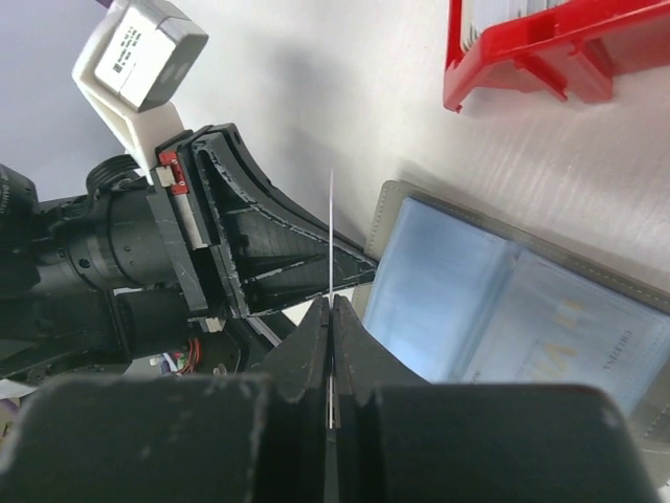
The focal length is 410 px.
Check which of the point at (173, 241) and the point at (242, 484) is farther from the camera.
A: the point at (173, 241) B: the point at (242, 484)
A
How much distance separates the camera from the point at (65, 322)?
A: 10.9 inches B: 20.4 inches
A
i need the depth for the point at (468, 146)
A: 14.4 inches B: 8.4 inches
B
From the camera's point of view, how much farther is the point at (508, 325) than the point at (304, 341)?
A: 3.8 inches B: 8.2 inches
A
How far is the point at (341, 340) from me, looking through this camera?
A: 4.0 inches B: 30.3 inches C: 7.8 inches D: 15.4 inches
A
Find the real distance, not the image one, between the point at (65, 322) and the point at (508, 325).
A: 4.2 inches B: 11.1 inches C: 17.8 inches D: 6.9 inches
B
